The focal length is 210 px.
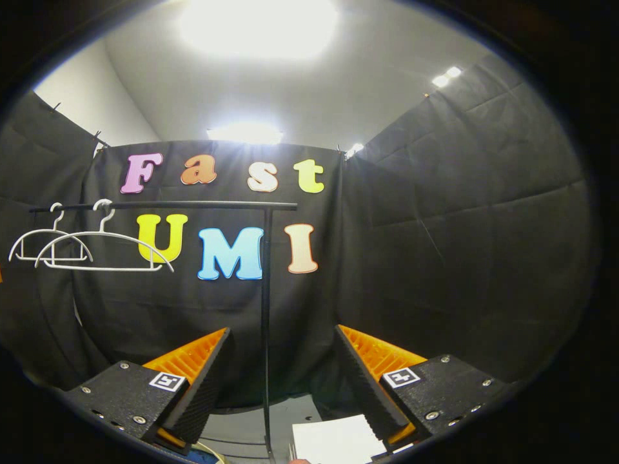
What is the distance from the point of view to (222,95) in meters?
1.808

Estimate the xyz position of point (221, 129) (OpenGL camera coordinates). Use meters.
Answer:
(-1.230, 1.739, -2.483)

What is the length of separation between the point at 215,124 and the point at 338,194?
2.352 m

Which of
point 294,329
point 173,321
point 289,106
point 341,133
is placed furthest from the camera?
point 341,133

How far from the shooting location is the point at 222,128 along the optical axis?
2.476 meters

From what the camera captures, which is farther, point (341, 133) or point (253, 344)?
point (341, 133)

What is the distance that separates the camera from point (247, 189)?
1.131 metres

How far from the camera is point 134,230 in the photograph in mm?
864

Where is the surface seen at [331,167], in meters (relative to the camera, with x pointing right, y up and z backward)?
(0.154, 0.490, -1.320)

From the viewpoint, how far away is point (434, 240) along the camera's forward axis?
63.1 cm

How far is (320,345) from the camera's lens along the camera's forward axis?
1010 millimetres

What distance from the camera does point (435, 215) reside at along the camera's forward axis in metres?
0.636

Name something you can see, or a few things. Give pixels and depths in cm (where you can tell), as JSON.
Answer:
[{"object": "rail", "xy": [164, 205], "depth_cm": 33.6}, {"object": "hangers", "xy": [90, 248]}, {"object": "grey floor", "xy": [248, 425]}, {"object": "white sheet", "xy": [338, 439]}]

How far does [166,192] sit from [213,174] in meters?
0.317

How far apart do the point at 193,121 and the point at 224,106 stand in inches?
21.39

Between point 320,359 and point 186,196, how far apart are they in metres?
1.336

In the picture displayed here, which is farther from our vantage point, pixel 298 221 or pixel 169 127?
pixel 169 127

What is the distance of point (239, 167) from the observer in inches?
45.28
